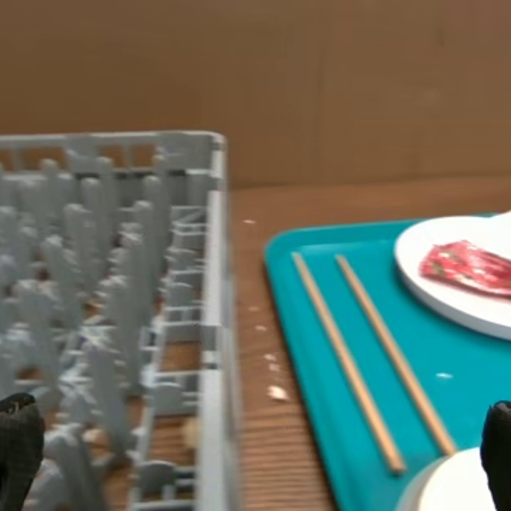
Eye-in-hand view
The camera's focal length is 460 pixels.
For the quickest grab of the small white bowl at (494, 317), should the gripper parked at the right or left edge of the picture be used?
right

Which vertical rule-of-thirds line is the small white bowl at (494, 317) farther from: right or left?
left

